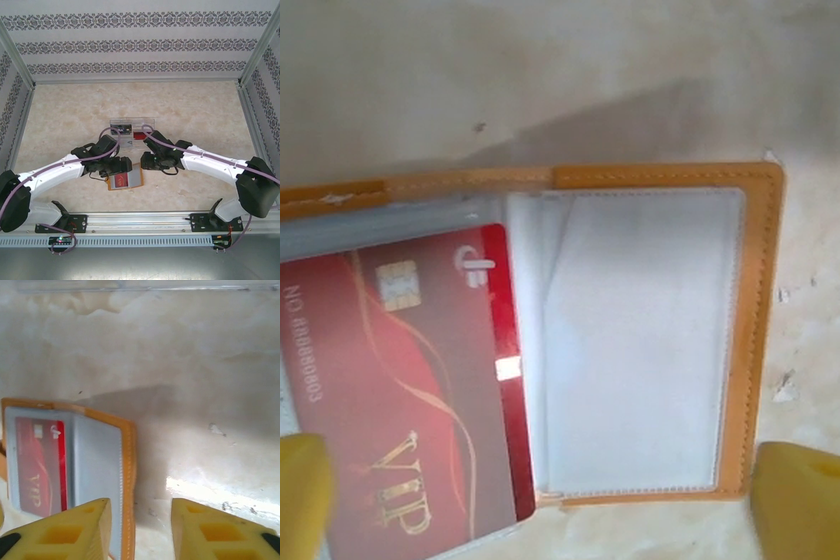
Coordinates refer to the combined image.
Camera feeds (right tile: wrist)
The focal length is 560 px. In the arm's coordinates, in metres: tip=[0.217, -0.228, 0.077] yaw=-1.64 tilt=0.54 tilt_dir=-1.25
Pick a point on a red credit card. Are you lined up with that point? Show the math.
Red credit card: pixel (396, 385)
Going straight down, the gripper lands at: (440, 354)
Error right in the image ≈ -0.012 m
Error up in the image ≈ -0.006 m
Image right, in the arm's axes = (cos(yaw), sin(yaw)) = (cos(-1.64), sin(-1.64)) = (-0.069, -0.998)
Image up, in the arm's axes = (-sin(yaw), cos(yaw)) = (0.998, -0.069)
Move = error right × image right + error up × image up = -0.012 × (-0.069, -0.998) + (-0.006) × (0.998, -0.069) = (-0.005, 0.012) m
Goal = tip + move = (0.217, -0.228) + (-0.005, 0.012) = (0.212, -0.216) m
Length of the move = √((-0.005)² + 0.012²) = 0.013 m
Lined up (within 0.02 m)? 0.013 < 0.02, so yes
